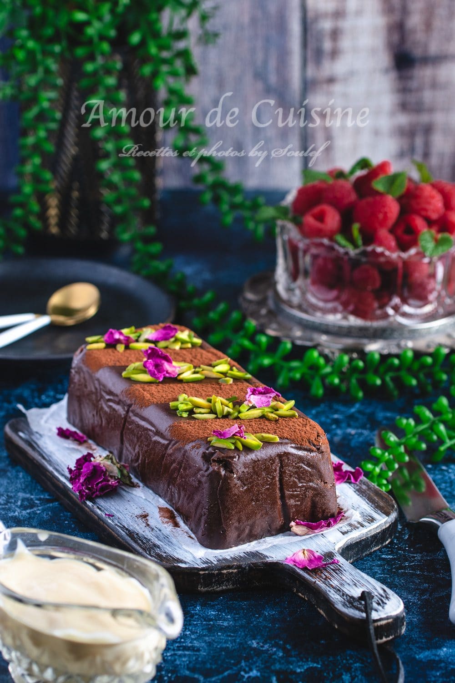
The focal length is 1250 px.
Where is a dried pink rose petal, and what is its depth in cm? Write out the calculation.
Position in the image: (308, 559)
Edges: (285, 558), (339, 563)
Apparent size = sqrt((339 - 285)**2 + (563 - 558)**2) = 54 px
Actual size ~ 3.0 cm
Depth = focal length * actual size / apparent size = 1250 * 3.0 / 54 = 69.4 cm
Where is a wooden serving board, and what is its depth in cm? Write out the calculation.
Position in the image: (234, 563)
Edges: (7, 449), (403, 607)
Apparent size = sqrt((403 - 7)**2 + (607 - 449)**2) = 426 px
Actual size ~ 24.4 cm
Depth = focal length * actual size / apparent size = 1250 * 24.4 / 426 = 71.6 cm
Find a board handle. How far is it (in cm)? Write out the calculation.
Position in the image: (346, 598)
Edges: (269, 563), (404, 626)
Apparent size = sqrt((404 - 269)**2 + (626 - 563)**2) = 149 px
Actual size ~ 8.0 cm
Depth = focal length * actual size / apparent size = 1250 * 8.0 / 149 = 67.1 cm
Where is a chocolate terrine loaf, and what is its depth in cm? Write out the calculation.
Position in the image: (188, 452)
Edges: (72, 372), (331, 516)
Apparent size = sqrt((331 - 72)**2 + (516 - 372)**2) = 296 px
Actual size ~ 17.4 cm
Depth = focal length * actual size / apparent size = 1250 * 17.4 / 296 = 73.5 cm
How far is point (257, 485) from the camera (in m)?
0.716
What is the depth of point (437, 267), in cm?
95.6
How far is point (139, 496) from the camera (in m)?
0.760
